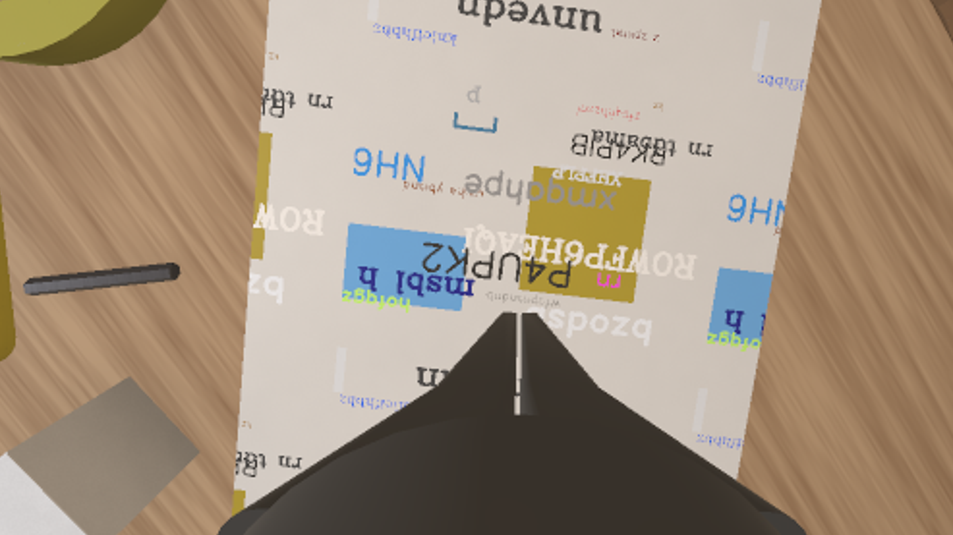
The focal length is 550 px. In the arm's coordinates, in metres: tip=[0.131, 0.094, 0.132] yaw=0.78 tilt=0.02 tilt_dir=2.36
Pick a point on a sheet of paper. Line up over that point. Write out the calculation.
Sheet of paper: at (519, 138)
Going straight down, the gripper lands at: (520, 261)
Gap right in the image ≈ -0.001 m
Gap up in the image ≈ 0.050 m
Image right, in the arm's axes = (cos(yaw), sin(yaw)) = (cos(0.78), sin(0.78)) = (0.711, 0.703)
Image up, in the arm's axes = (-sin(yaw), cos(yaw)) = (-0.703, 0.711)
Move = gap right · image right + gap up · image up = -0.001 · (0.711, 0.703) + 0.050 · (-0.703, 0.711) = (-0.036, 0.035) m
Goal = tip + move = (0.131, 0.094) + (-0.036, 0.035) = (0.095, 0.129) m
Length of the move = √((-0.036)² + 0.035²) = 0.050 m
Lined up before moving (within 0.02 m)? 0.050 ≥ 0.02, so no
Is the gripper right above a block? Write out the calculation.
Block: at (70, 476)
Going straight down, the gripper lands at: (520, 261)
Gap right in the image ≈ -0.147 m
Gap up in the image ≈ -0.063 m
Image right, in the arm's axes = (cos(yaw), sin(yaw)) = (cos(0.78), sin(0.78)) = (0.711, 0.703)
Image up, in the arm's axes = (-sin(yaw), cos(yaw)) = (-0.703, 0.711)
Move = gap right · image right + gap up · image up = -0.147 · (0.711, 0.703) + (-0.063) · (-0.703, 0.711) = (-0.060, -0.148) m
Goal = tip + move = (0.131, 0.094) + (-0.060, -0.148) = (0.071, -0.054) m
Length of the move = √((-0.060)² + (-0.148)²) = 0.160 m
Lined up (within 0.02 m)? 0.160 ≥ 0.02, so no
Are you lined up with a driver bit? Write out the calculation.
Driver bit: at (101, 279)
Going straight down, the gripper lands at: (520, 261)
Gap right in the image ≈ -0.163 m
Gap up in the image ≈ -0.007 m
Image right, in the arm's axes = (cos(yaw), sin(yaw)) = (cos(0.78), sin(0.78)) = (0.711, 0.703)
Image up, in the arm's axes = (-sin(yaw), cos(yaw)) = (-0.703, 0.711)
Move = gap right · image right + gap up · image up = -0.163 · (0.711, 0.703) + (-0.007) · (-0.703, 0.711) = (-0.111, -0.120) m
Goal = tip + move = (0.131, 0.094) + (-0.111, -0.120) = (0.020, -0.026) m
Length of the move = √((-0.111)² + (-0.120)²) = 0.163 m
Lined up (within 0.02 m)? 0.163 ≥ 0.02, so no
